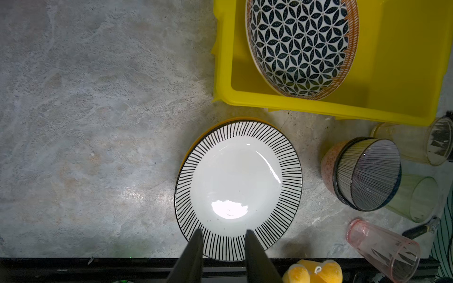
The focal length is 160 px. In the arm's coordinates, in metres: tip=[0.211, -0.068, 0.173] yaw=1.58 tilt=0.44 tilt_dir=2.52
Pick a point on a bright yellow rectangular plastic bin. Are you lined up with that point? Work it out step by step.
Bright yellow rectangular plastic bin: at (389, 89)
Spot straight below the gripper: (195, 171)
Error right in the image ≈ 0.370 m
Error up in the image ≈ 0.126 m
Image right, in the arm's axes = (cos(yaw), sin(yaw)) = (cos(1.58), sin(1.58)) = (-0.009, 1.000)
Image up, in the arm's axes = (-sin(yaw), cos(yaw)) = (-1.000, -0.009)
Move = error right × image right + error up × image up = 0.370 × (-0.009, 1.000) + 0.126 × (-1.000, -0.009) = (-0.129, 0.369) m
Target = tip + move = (0.211, -0.068) + (-0.129, 0.369) = (0.082, 0.301) m
Distance to move = √((-0.129)² + 0.369²) = 0.391 m
Lined up (within 0.02 m)? 0.391 ≥ 0.02, so no
